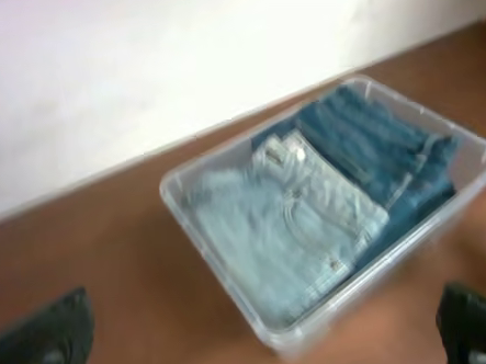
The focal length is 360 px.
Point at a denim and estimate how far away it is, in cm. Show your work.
Pixel: (292, 222)
Endpoints: (225, 268), (339, 174)
Size in the image = √((339 − 225)² + (268 − 174)²) = 148 px
True size ≈ 18.5 cm
Depth = focal length × true size ÷ size in the image = 360 × 18.5 ÷ 148 = 45.0 cm
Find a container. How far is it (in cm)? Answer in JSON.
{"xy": [479, 163], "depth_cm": 47.6}
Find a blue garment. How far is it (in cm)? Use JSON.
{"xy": [392, 156], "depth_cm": 48.4}
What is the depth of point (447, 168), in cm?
46.8
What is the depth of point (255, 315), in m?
0.351
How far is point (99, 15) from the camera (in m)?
0.540
